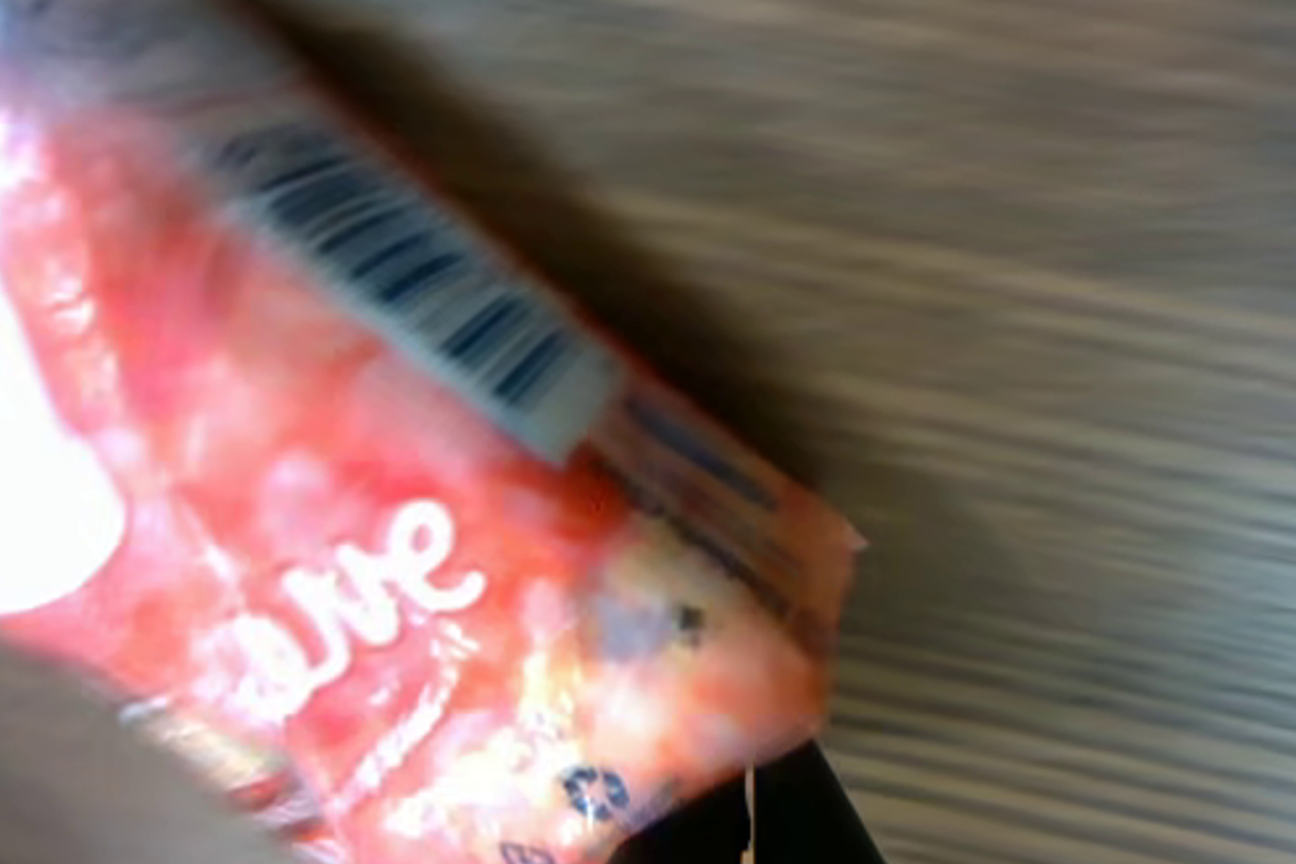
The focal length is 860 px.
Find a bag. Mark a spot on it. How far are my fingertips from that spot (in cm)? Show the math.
Where the fingertips would meet: pixel (746, 740), depth ≈ 9.5 cm
Bag: pixel (320, 491), depth ≈ 6.8 cm
Ahead = object depth - fingertip depth = 6.8 - 9.5 = -2.7 cm
Right of the fingertips ≈ -3.4 cm
Down from the fingertips ≈ -3.0 cm
Distance = sqrt(ahead^2 + right^2 + down^2) = sqrt((-2.7)^2 + (-3.4)^2 + (-3.0)^2) = 5.3 cm
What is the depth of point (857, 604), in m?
0.09
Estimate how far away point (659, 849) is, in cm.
6.1
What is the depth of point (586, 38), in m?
0.07
